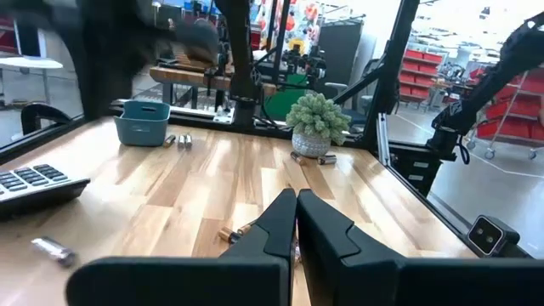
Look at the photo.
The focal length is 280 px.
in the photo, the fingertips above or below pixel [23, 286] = above
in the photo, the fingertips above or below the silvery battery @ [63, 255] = above
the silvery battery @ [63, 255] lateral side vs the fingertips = left
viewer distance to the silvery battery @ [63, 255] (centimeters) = 29.2
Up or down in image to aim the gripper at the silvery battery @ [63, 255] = down
